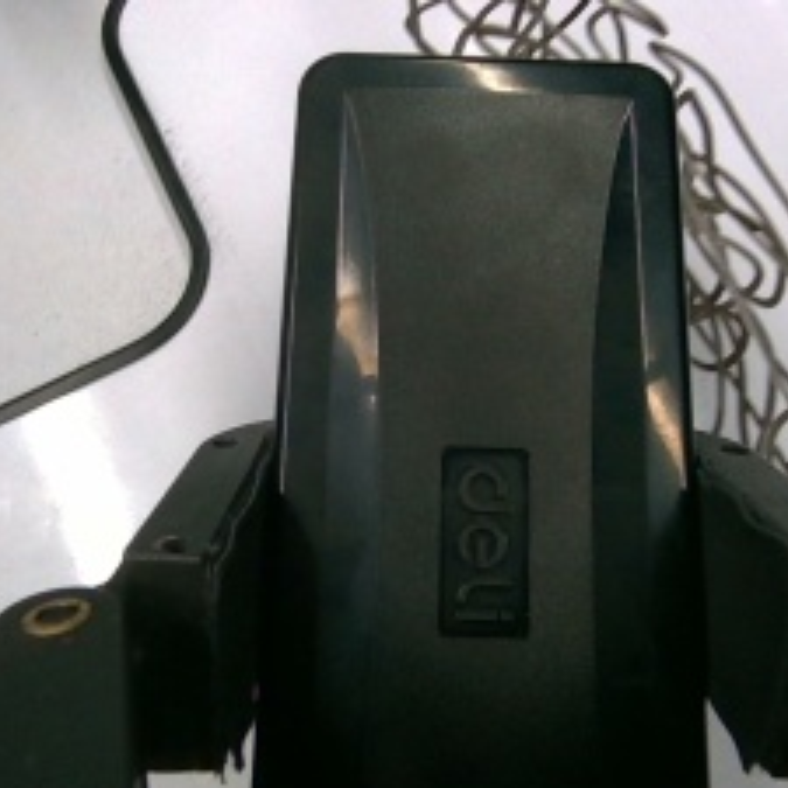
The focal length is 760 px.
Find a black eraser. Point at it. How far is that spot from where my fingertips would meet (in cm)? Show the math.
Where the fingertips would meet: pixel (451, 464), depth ≈ 11.2 cm
Black eraser: pixel (474, 436), depth ≈ 7.8 cm
Ahead = object depth − fingertip depth = 7.8 − 11.2 = -3.4 cm
Right of the fingertips ≈ 0.0 cm
Down from the fingertips ≈ -0.5 cm
Straight-line distance = √(ahead² + right² + down²) = √((-3.4)² + 0.0² + (-0.5)²) = 3.4 cm
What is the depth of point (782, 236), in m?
0.14
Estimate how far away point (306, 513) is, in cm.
7.6
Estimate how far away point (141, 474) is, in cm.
13.7
